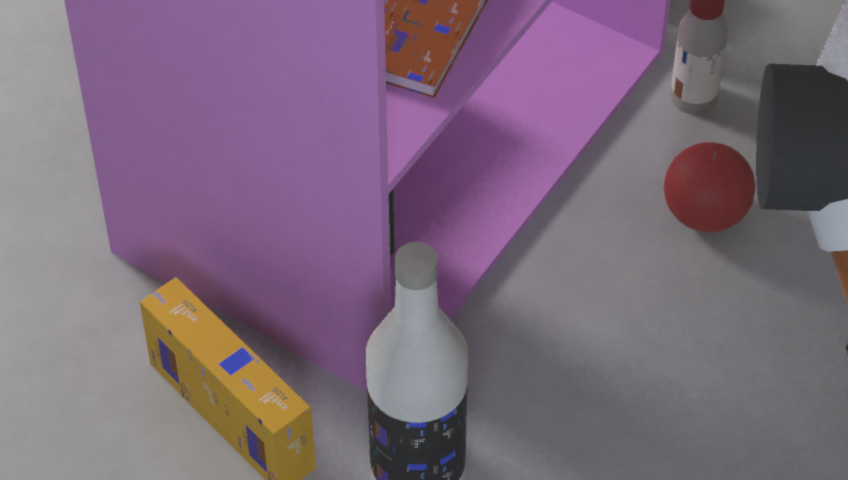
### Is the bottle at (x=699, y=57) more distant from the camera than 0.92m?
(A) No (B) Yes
B

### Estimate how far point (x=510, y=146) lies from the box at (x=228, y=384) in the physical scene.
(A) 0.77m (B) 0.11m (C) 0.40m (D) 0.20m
C

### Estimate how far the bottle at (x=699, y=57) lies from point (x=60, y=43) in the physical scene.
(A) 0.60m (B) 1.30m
A

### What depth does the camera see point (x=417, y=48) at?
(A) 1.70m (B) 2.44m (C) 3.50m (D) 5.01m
A

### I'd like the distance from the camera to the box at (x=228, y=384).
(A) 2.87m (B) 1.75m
B

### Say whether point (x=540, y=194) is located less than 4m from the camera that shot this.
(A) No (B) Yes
B

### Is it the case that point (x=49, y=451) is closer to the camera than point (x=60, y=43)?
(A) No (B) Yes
B

